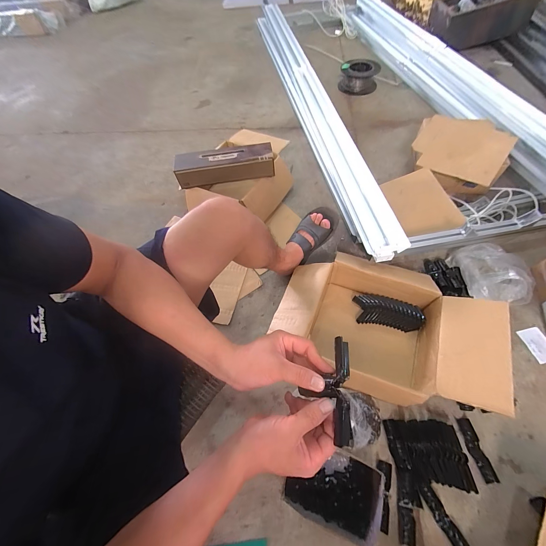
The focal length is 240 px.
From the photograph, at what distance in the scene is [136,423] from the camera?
0.420 meters

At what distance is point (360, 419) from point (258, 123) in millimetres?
1533

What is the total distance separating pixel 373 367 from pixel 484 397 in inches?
9.58

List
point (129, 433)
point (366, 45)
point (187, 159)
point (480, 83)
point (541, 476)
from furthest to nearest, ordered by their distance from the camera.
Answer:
point (366, 45) → point (480, 83) → point (187, 159) → point (541, 476) → point (129, 433)

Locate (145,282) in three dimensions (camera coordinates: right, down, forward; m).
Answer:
(-0.192, 0.014, 0.363)

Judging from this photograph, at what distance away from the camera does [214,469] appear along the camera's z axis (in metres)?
0.292

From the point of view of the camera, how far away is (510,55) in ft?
5.808

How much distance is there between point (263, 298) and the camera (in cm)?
84.4

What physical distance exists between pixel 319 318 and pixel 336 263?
0.648ft

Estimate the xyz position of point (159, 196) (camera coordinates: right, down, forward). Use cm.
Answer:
(-55.7, -37.8, 118.1)

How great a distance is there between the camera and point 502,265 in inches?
31.25

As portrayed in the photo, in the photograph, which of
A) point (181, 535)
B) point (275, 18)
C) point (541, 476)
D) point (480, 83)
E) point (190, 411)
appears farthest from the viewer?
point (275, 18)

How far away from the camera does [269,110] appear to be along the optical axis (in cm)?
148.2

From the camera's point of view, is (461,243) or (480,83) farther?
(480,83)

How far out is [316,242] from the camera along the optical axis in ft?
2.546

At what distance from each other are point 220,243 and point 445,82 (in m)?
1.726

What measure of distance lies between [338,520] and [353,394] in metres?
0.260

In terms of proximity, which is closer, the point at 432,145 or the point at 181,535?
the point at 181,535

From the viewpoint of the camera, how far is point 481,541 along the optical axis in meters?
0.518

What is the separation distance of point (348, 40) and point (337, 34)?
140 millimetres

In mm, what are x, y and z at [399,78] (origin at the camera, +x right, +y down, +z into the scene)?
(830, -1273, 1576)

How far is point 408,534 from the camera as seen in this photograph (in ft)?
1.704

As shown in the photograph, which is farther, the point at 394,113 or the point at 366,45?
the point at 366,45
